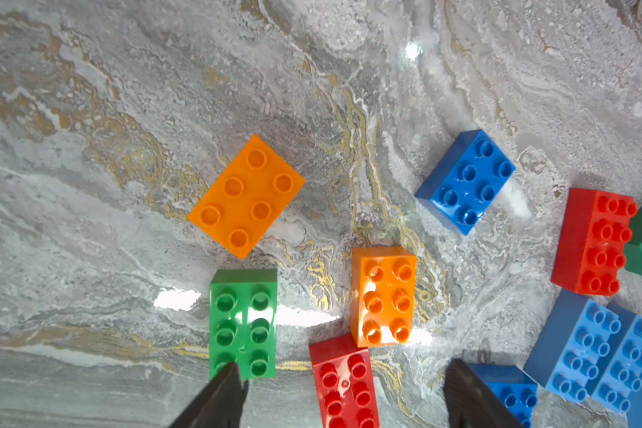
**Question:** If a robot mixed up left and right and fetched what it thought was the right one of the green brick near [243, 323] and the red brick near [344, 390] in this image, which would it bring, the green brick near [243, 323] or the red brick near [344, 390]?
A) the green brick
B) the red brick
**Answer:** A

**Question:** Taking image rows numbered from the top, is the row of the red brick near [344, 390] minus the row of the orange brick near [382, 296] positive or negative?
A) positive
B) negative
**Answer:** A

**Question:** To swap the places of the green brick near [243, 323] and the orange brick near [382, 296], which way in the image must the green brick near [243, 323] move, right or left?
A) left
B) right
**Answer:** B

**Question:** Suppose the gripper picks items starting from the bottom of the frame and working up. Which of the orange brick near [382, 296] or the red brick near [344, 390] does it pick first?
A) the red brick
B) the orange brick
**Answer:** A

